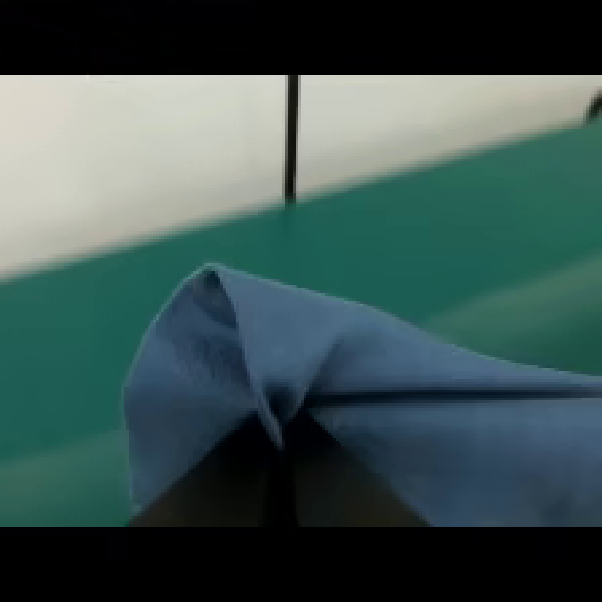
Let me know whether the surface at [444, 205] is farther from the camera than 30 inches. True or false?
True
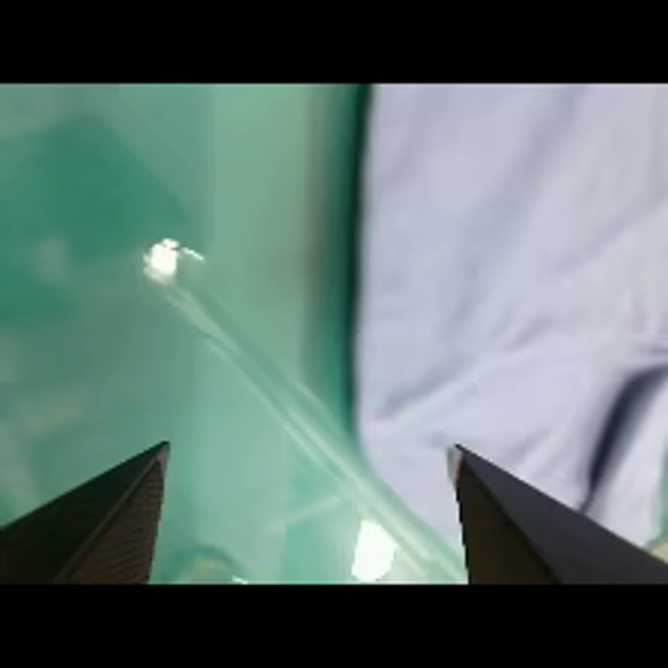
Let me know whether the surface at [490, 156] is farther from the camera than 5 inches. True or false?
True
